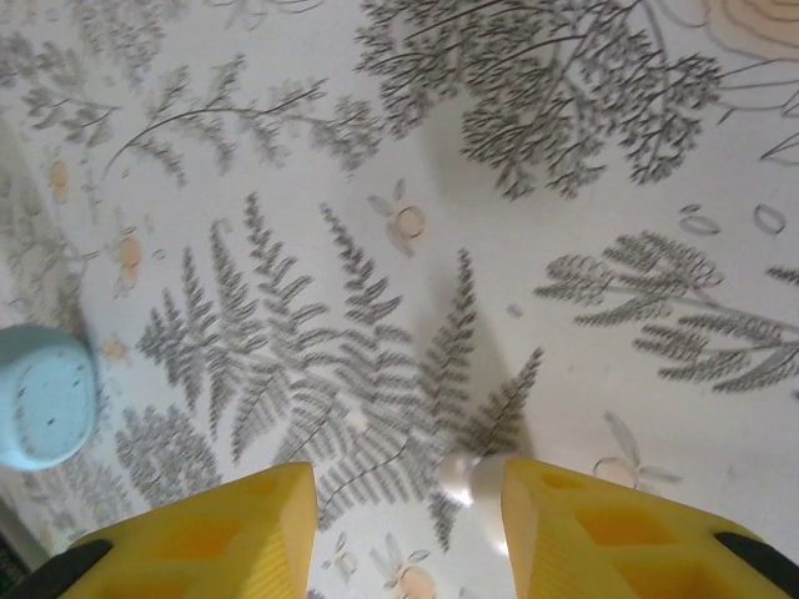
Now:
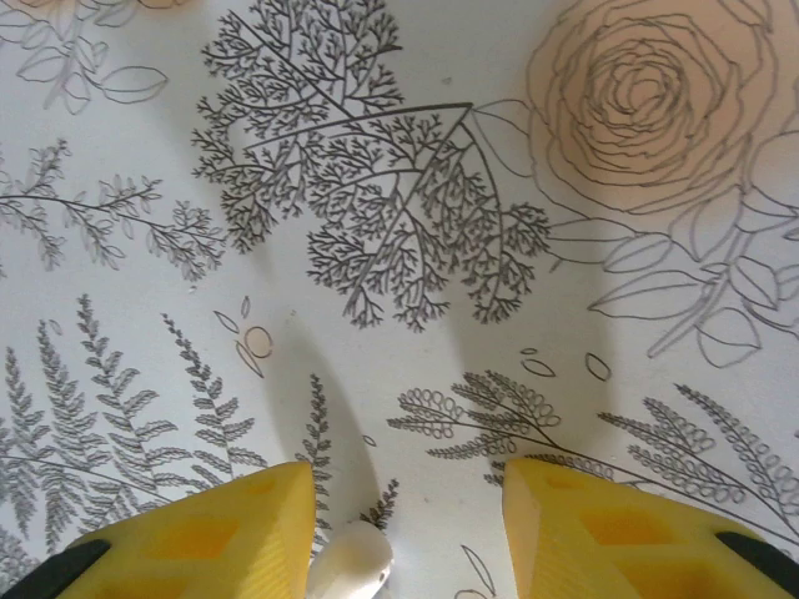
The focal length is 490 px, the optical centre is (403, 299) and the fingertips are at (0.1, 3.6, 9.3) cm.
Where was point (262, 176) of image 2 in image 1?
[421, 63]
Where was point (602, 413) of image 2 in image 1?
[771, 269]
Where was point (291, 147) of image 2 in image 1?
[451, 31]
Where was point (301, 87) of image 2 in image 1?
out of view
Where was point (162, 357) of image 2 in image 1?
[319, 244]
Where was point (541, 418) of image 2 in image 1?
[701, 278]
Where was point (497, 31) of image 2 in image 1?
out of view
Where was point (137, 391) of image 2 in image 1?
[295, 277]
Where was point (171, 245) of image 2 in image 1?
[332, 138]
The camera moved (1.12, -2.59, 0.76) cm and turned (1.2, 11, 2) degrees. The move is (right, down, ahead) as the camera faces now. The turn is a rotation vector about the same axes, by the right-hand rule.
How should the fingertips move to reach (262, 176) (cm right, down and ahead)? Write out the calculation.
Same point in image 1: (421, 63)
Lens distortion: small
Without the rotation = (421, 63) rotated by (-1.2, -11, -2) degrees = (318, 74)
Parallax in y = 74 − 176 = -102 px
Pixels from centre = 74 − 299 = -225 px
Depth = (focal length × move down − pixels from centre × move ahead) / parallax = (490 × (-2.59) − (-225) × 0.76) / (-102) = (-1269.1 − (-171)) / (-102) = -1098.1 / (-102) = 10.8 cm
Right of the camera = (x − centre x) × depth / focal length = (262 − 403) × 10.8 / 490 = -3.1 cm
Down from the camera = (y − centre y) × depth / focal length = (176 − 299) × 10.8 / 490 = -2.7 cm
Offset = (right, down, depth) − fingertips = (-3.1, -2.7, 10.8) − (0.1, 3.6, 9.3) = (-3.2, -6.3, 1.5) cm
If I closed now, would that point be between the fingertips? no
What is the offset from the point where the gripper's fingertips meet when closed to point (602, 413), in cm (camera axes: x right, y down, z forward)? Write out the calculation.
Same point in image 1: (771, 269)
Lens distortion: small
Without the rotation = (771, 269) rotated by (-1.2, -11, -2) degrees = (640, 272)
Parallax in y = 272 − 413 = -141 px
Pixels from centre = 272 − 299 = -27 px
Depth = (focal length × move down − pixels from centre × move ahead) / parallax = (490 × (-2.59) − (-27) × 0.76) / (-141) = (-1269.1 − (-20.52)) / (-141) = -1248.58 / (-141) = 8.9 cm
Right of the camera = (x − centre x) × depth / focal length = (602 − 403) × 8.9 / 490 = 3.6 cm
Down from the camera = (y − centre y) × depth / focal length = (413 − 299) × 8.9 / 490 = 2.1 cm
Offset = (right, down, depth) − fingertips = (3.6, 2.1, 8.9) − (0.1, 3.6, 9.3) = (3.5, -1.5, -0.4) cm
If I closed now, would that point be between the fingertips? maybe
